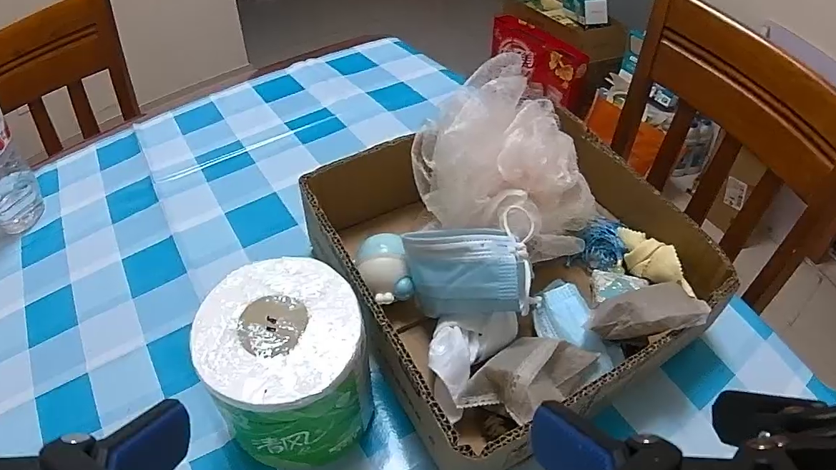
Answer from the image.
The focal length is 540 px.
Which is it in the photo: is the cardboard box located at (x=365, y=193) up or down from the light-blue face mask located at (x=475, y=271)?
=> up
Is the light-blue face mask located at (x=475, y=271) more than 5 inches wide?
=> No
